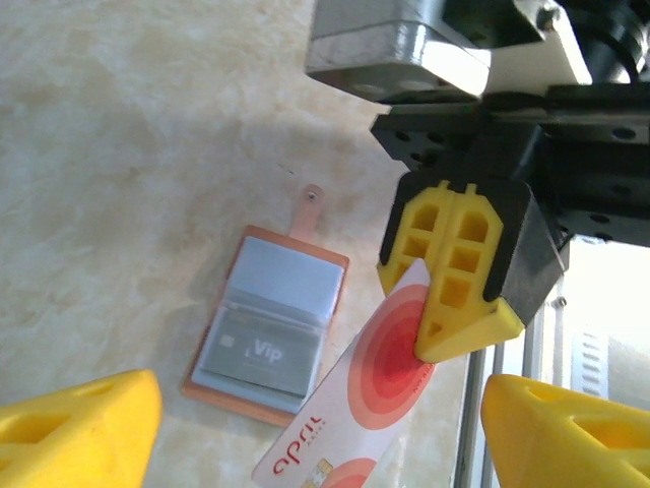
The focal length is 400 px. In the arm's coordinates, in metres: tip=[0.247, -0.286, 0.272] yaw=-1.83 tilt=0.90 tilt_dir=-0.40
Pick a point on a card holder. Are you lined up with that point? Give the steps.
Card holder: pixel (269, 325)
Going straight down, the gripper lands at: (302, 402)
Offset right in the picture ≈ -0.003 m
Offset up in the picture ≈ 0.074 m
Picture right, in the arm's axes = (cos(yaw), sin(yaw)) = (cos(-1.83), sin(-1.83)) = (-0.256, -0.967)
Picture up, in the arm's axes = (-sin(yaw), cos(yaw)) = (0.967, -0.256)
Move = offset right · picture right + offset up · picture up = -0.003 · (-0.256, -0.967) + 0.074 · (0.967, -0.256) = (0.072, -0.016) m
Goal = tip + move = (0.247, -0.286) + (0.072, -0.016) = (0.319, -0.302) m
Length of the move = √(0.072² + (-0.016)²) = 0.074 m
Lined up (within 0.02 m)? 0.074 ≥ 0.02, so no
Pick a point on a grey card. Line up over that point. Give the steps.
Grey card: pixel (254, 351)
Going straight down, the gripper lands at: (302, 402)
Offset right in the picture ≈ -0.014 m
Offset up in the picture ≈ 0.052 m
Picture right, in the arm's axes = (cos(yaw), sin(yaw)) = (cos(-1.83), sin(-1.83)) = (-0.256, -0.967)
Picture up, in the arm's axes = (-sin(yaw), cos(yaw)) = (0.967, -0.256)
Move = offset right · picture right + offset up · picture up = -0.014 · (-0.256, -0.967) + 0.052 · (0.967, -0.256) = (0.054, 0.000) m
Goal = tip + move = (0.247, -0.286) + (0.054, 0.000) = (0.301, -0.286) m
Length of the move = √(0.054² + 0.000²) = 0.054 m
Lined up to begin with (within 0.02 m)? 0.054 ≥ 0.02, so no
